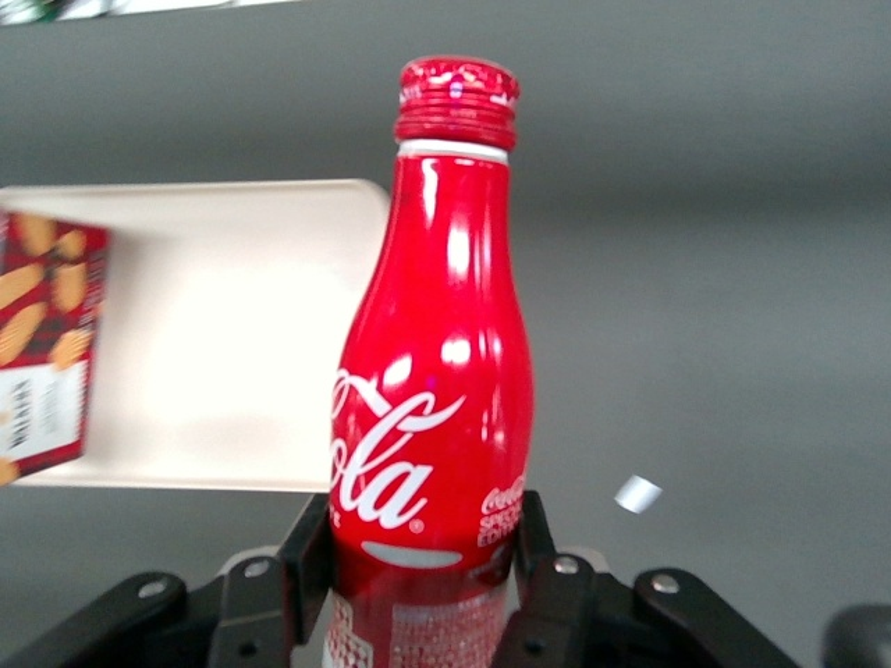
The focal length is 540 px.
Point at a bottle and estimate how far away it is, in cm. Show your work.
Position in the image: (432, 416)
Endpoints: (341, 360), (530, 367)
Apparent span = √((530 - 341)² + (367 - 360)²) = 189 px
Physical span ≈ 4.4 cm
Depth = focal length · physical span / apparent span = 540 · 4.4 / 189 = 12.6 cm
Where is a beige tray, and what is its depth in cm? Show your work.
Position in the image: (240, 279)
Endpoints: (193, 183), (199, 487)
Apparent span = √((199 - 193)² + (487 - 183)²) = 304 px
Physical span ≈ 25.9 cm
Depth = focal length · physical span / apparent span = 540 · 25.9 / 304 = 46.0 cm
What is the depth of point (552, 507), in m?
0.43
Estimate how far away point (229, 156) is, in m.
0.45
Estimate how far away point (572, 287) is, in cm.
42.2
